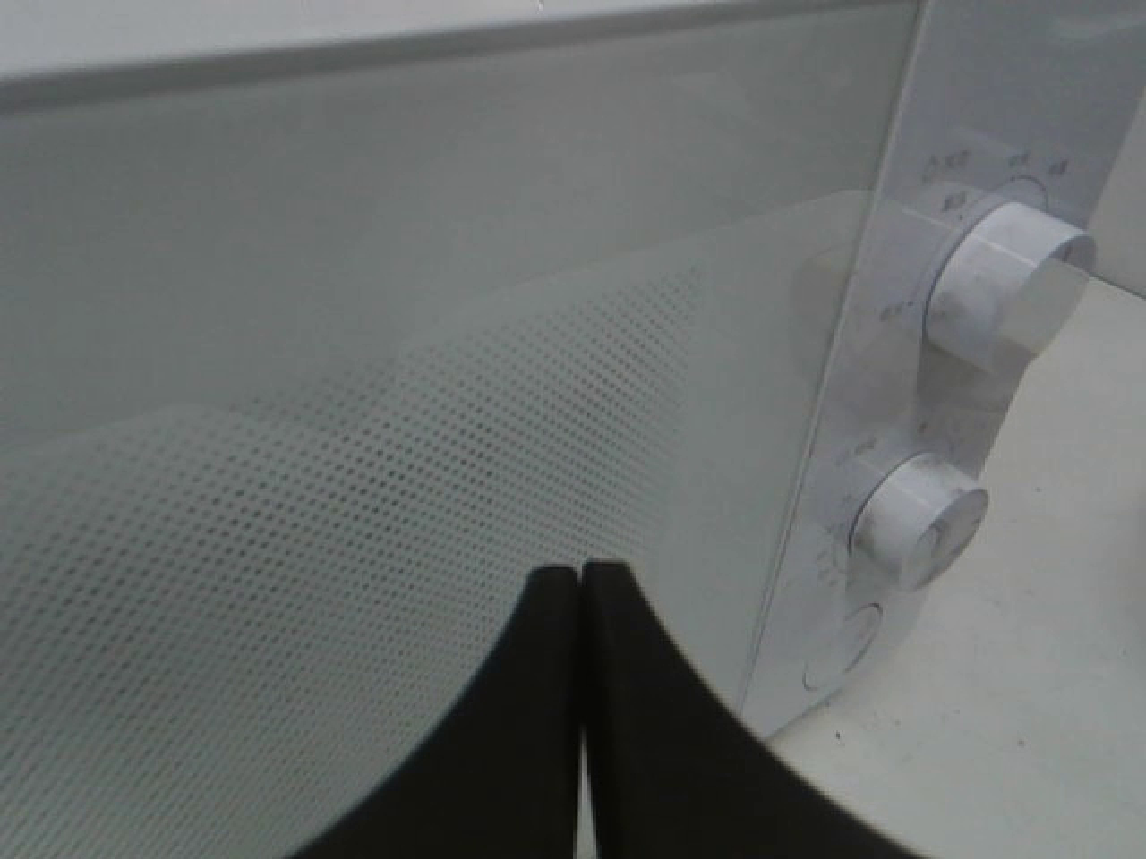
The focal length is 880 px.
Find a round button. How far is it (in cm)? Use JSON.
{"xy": [921, 518], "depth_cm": 23.2}
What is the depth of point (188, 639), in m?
0.127
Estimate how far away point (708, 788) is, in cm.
6.9
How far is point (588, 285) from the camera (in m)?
0.142
